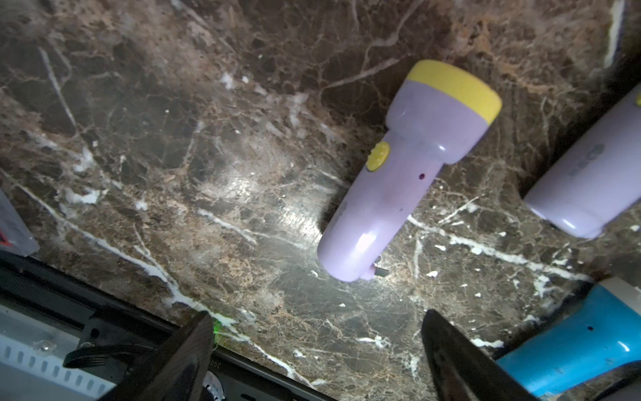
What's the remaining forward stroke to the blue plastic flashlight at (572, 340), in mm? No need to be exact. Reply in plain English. Close to 42 mm.
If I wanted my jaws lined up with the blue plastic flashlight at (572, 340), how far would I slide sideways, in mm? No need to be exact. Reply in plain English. Looks like 193 mm right.
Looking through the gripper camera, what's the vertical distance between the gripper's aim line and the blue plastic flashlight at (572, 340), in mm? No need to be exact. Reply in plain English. About 80 mm down.
